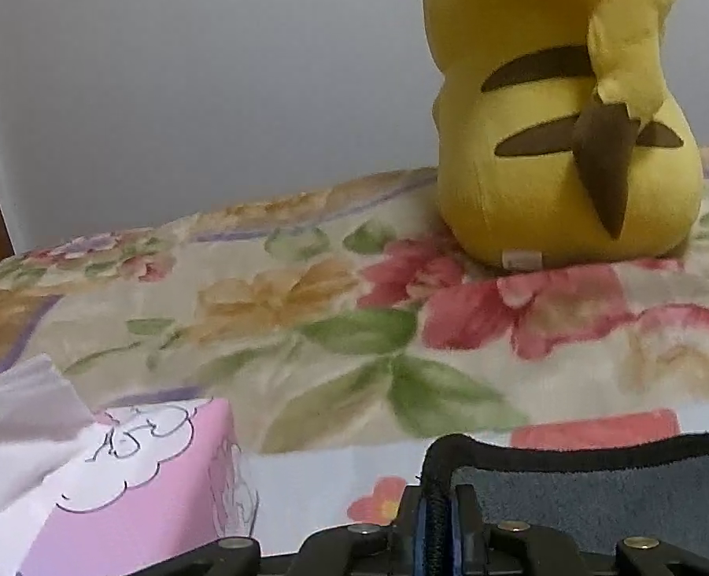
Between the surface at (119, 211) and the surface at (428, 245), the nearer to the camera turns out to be the surface at (428, 245).
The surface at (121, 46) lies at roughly one hundred thirty-five centimetres from the camera.
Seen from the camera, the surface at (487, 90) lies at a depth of forty-four centimetres.
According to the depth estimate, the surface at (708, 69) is one hundred twenty-nine centimetres from the camera.
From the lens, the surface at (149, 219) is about one hundred fifty-four centimetres away.
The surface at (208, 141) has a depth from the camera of one hundred forty-five centimetres.
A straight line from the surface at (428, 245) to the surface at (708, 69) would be one hundred twenty-eight centimetres long.
